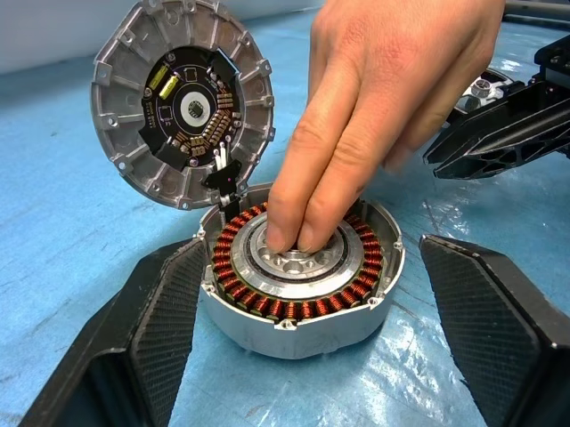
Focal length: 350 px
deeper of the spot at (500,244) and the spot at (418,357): The spot at (500,244)
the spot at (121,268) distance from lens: 16.5 centimeters
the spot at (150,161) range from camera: 13.7 centimeters
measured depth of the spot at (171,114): 13.9 centimeters
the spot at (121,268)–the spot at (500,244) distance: 19.1 centimeters
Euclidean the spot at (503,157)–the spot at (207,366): 16.3 centimeters
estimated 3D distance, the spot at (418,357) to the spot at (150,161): 12.9 centimeters
